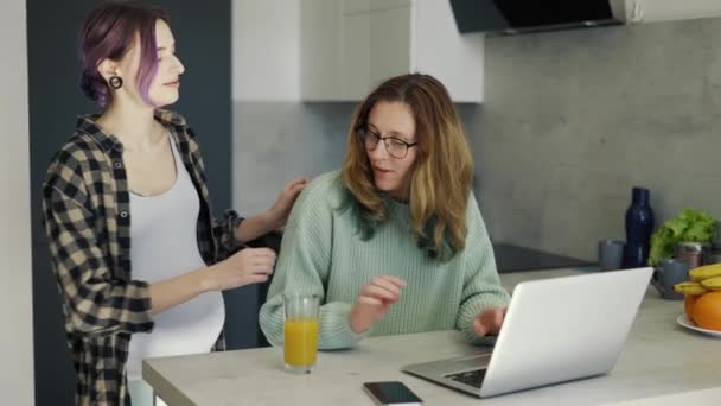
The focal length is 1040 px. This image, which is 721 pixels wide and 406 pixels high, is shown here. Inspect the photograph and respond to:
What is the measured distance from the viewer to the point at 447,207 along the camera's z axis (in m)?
2.16

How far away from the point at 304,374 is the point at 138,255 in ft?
2.10

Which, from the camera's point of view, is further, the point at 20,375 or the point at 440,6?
the point at 440,6

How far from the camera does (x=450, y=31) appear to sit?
3580mm

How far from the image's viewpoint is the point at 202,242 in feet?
7.86

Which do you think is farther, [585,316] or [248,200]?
[248,200]

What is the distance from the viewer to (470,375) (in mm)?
1744

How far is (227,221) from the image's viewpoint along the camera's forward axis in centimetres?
253

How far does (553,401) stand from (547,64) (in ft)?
6.65

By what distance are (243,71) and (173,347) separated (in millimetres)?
2033

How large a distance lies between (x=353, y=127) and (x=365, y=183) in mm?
128

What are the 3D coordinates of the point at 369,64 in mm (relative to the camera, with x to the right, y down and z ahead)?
(32, -498, 3748)

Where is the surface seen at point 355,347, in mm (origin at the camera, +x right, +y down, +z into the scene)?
(-10, 270, 1947)

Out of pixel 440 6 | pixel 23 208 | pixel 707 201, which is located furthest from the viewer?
pixel 440 6

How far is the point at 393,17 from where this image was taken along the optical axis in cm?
358

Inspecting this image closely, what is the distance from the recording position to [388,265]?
221 centimetres

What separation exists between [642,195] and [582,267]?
334 mm

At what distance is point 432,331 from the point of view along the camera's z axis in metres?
2.17

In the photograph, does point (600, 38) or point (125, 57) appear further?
point (600, 38)

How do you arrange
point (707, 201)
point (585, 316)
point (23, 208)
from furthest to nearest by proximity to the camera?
point (707, 201) > point (23, 208) > point (585, 316)

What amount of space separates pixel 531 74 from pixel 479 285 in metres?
1.50

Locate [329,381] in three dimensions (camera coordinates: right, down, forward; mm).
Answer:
(-52, 294, 1710)

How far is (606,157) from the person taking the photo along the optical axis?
3273mm
